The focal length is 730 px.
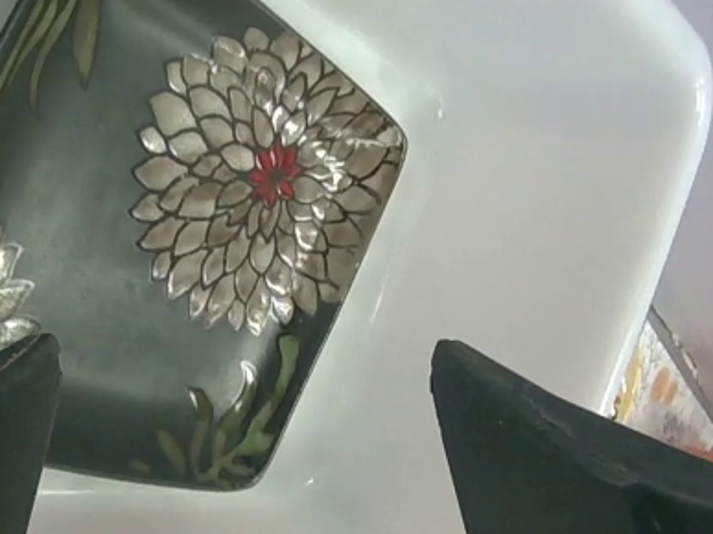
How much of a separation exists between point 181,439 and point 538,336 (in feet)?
0.579

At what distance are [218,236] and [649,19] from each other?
19.0 cm

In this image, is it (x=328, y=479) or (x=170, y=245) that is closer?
(x=170, y=245)

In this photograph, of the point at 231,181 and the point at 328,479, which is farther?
the point at 328,479

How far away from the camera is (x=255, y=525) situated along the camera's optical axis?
35.6 cm

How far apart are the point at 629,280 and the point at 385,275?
0.120 m

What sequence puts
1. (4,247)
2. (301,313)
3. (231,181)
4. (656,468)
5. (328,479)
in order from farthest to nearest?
(328,479)
(301,313)
(231,181)
(4,247)
(656,468)

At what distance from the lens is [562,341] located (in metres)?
0.357

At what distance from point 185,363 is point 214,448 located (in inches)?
1.71

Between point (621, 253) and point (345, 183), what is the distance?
0.130m

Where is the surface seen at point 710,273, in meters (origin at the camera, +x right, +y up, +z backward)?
(0.278, -0.005, -0.617)

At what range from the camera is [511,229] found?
0.376m

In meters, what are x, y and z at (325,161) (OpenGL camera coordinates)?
(-0.015, 0.048, -0.331)

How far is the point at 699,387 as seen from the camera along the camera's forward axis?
2.966 ft

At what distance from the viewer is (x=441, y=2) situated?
0.313m

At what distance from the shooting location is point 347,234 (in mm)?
347

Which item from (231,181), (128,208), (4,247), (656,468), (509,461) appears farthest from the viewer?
(231,181)

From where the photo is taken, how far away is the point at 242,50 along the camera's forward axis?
11.09 inches

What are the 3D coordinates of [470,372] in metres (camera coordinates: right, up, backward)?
(0.020, -0.019, -0.131)

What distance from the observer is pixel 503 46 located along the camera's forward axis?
0.340 meters

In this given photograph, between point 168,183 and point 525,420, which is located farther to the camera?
point 168,183

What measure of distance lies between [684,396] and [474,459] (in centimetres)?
79.2

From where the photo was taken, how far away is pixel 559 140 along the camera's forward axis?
0.366 meters
